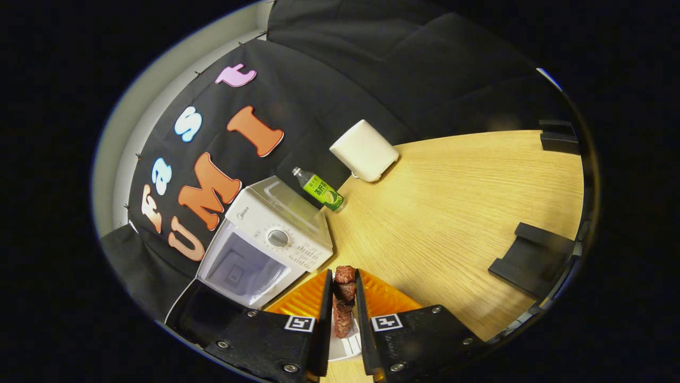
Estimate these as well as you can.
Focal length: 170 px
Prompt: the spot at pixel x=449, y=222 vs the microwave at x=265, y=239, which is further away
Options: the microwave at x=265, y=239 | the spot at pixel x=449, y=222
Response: the microwave at x=265, y=239

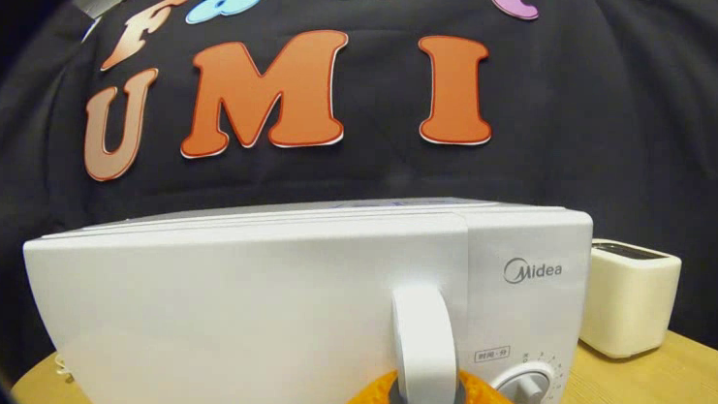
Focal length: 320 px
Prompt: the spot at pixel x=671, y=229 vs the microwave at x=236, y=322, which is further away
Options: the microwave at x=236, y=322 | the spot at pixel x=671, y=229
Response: the spot at pixel x=671, y=229

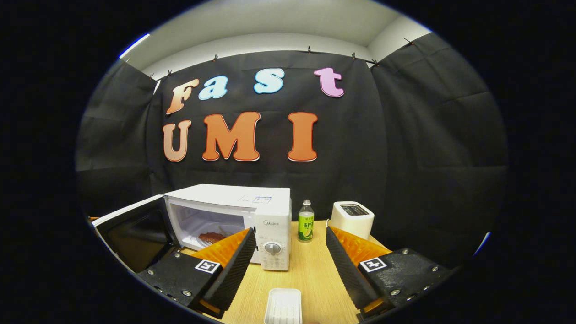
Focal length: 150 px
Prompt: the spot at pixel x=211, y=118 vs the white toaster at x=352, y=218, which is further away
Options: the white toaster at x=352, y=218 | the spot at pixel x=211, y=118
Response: the spot at pixel x=211, y=118

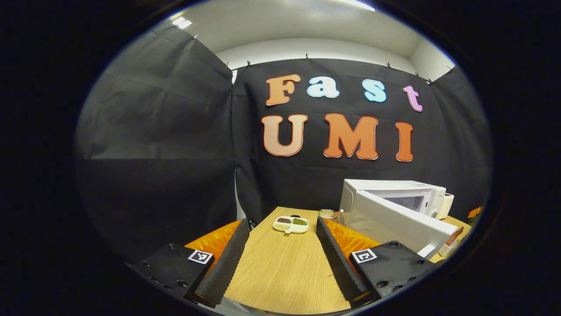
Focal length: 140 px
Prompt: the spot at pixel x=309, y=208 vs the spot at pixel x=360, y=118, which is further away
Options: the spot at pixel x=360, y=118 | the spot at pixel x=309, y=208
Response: the spot at pixel x=309, y=208

